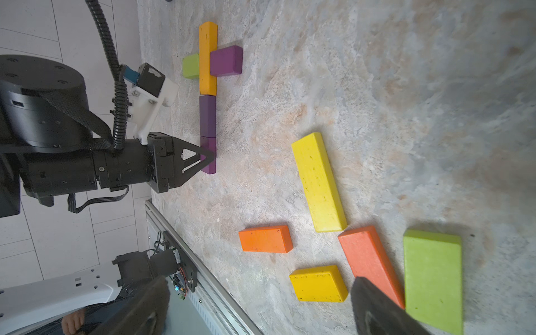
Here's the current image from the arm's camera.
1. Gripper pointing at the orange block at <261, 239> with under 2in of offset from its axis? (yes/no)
No.
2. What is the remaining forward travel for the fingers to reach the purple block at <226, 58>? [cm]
23.6cm.
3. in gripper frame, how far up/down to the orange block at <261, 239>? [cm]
9.7cm down.
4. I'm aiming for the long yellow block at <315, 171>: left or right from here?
Right.
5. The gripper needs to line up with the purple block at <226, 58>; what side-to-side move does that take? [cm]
4.9cm left.
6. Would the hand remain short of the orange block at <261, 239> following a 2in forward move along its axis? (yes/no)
Yes.
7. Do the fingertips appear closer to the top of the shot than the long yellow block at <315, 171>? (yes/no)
No.
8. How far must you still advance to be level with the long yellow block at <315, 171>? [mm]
106mm.
